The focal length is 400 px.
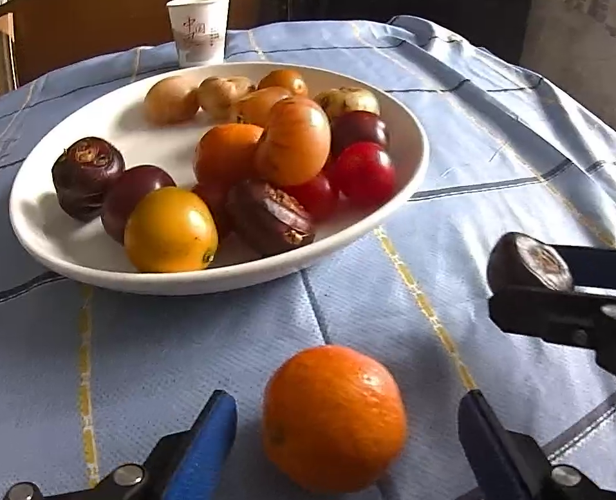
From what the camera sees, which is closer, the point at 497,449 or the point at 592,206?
the point at 497,449

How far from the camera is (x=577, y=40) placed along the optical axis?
111.4cm

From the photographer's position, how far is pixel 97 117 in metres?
0.267

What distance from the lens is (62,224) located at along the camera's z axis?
0.198 metres

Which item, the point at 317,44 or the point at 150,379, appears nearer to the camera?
the point at 150,379

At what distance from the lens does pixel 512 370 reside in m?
0.155

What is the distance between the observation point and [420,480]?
4.75 inches

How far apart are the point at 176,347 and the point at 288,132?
0.103m

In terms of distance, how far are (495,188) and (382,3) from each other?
1150mm

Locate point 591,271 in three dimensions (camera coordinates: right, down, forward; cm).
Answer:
(12.5, 0.6, 14.4)

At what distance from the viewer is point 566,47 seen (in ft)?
3.846

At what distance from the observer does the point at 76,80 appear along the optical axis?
0.417m

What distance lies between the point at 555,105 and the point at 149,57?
505mm

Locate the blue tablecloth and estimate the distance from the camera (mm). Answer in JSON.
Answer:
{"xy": [481, 145], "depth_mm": 304}

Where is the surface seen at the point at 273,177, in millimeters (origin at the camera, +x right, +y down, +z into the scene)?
(-15, -32, 174)

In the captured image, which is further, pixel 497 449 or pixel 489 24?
pixel 489 24

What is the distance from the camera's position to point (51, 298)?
0.579ft

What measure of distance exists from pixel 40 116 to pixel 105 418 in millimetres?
378
